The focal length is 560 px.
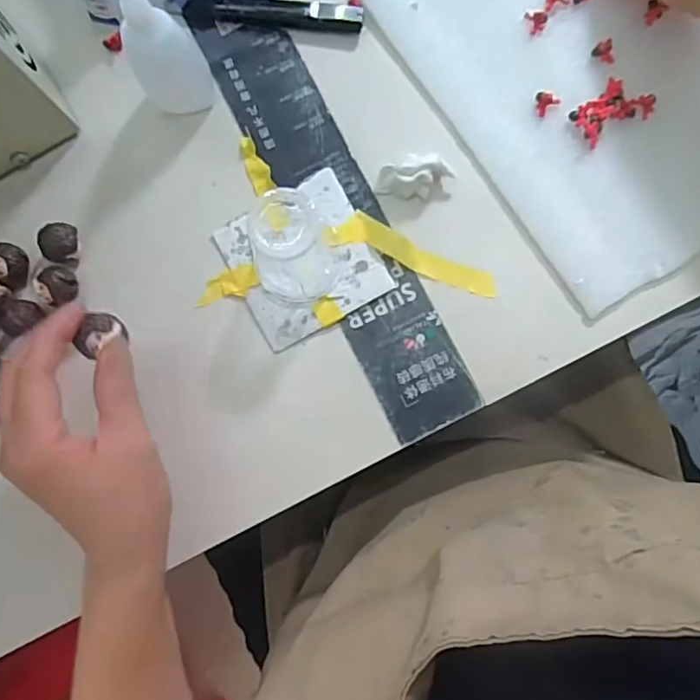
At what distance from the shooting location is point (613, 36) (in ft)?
1.23

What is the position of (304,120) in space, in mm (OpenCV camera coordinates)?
(-30, -154, 389)

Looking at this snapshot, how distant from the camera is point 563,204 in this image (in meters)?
0.36

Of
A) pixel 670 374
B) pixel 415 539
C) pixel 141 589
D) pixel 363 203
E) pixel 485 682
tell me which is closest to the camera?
pixel 485 682

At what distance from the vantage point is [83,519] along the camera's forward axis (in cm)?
26.9

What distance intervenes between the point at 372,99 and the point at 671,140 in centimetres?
19.7

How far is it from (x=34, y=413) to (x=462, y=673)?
0.22m

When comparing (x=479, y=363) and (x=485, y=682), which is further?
(x=479, y=363)

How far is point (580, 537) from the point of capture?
0.23 m

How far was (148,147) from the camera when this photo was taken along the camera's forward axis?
393mm

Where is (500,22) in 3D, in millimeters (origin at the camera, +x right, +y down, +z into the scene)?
(100, -217, 383)

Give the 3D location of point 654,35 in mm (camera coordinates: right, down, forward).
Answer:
(200, -206, 374)

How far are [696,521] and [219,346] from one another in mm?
282

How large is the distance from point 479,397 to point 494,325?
0.156ft

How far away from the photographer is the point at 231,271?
0.38 m

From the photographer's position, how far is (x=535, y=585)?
0.694 ft

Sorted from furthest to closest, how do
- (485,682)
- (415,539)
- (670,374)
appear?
(670,374), (415,539), (485,682)

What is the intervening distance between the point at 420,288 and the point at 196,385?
6.26 inches

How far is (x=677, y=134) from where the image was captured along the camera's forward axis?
364mm

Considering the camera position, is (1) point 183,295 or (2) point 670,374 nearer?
(1) point 183,295

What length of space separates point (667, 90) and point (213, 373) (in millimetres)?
348

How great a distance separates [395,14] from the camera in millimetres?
389
